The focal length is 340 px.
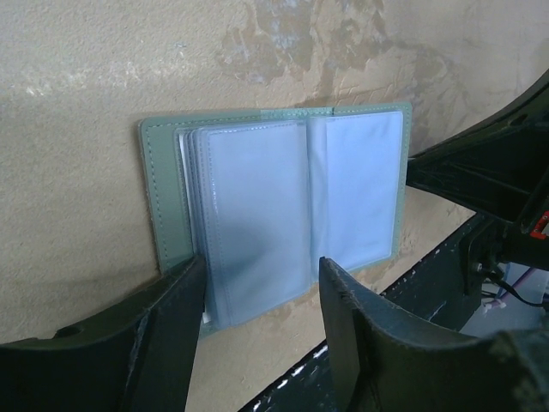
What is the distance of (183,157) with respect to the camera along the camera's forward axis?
0.137m

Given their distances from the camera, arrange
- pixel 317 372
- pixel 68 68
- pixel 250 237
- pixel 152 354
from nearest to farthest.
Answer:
pixel 152 354 → pixel 68 68 → pixel 250 237 → pixel 317 372

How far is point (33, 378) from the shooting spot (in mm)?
47

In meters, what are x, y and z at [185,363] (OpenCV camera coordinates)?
(-0.032, 0.053, 0.113)

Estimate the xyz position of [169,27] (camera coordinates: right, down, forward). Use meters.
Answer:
(-0.043, -0.071, 0.130)

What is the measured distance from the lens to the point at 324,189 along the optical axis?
0.185 m

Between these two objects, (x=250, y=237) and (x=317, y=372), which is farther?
(x=317, y=372)

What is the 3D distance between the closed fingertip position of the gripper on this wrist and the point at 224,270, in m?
0.018

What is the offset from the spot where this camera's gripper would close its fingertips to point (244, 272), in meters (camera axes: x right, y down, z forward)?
(-0.009, 0.006, 0.011)

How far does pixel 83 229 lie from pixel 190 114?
0.202 ft

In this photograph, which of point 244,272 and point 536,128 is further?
point 536,128

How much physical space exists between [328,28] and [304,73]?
0.030m

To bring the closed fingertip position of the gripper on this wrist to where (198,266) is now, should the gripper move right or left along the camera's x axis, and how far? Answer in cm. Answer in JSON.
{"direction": "left", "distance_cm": 2.4}

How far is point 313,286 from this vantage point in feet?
0.702

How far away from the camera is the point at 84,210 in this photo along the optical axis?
0.402ft

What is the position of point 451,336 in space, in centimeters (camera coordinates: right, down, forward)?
(3.4, 2.6, 6.6)

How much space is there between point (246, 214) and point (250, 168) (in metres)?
0.021

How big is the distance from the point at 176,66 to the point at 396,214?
0.157m

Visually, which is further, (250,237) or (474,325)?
(474,325)

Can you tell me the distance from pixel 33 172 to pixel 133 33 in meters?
0.061

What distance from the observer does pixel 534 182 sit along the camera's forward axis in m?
0.195

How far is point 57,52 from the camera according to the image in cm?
10.9

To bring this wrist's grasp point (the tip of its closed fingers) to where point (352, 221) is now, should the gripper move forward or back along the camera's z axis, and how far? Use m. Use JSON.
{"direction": "forward", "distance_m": 0.051}

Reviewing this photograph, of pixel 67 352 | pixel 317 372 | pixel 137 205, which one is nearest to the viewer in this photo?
pixel 67 352

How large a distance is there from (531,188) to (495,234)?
21.2cm

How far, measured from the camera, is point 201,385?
17.1cm

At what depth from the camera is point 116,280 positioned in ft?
0.441
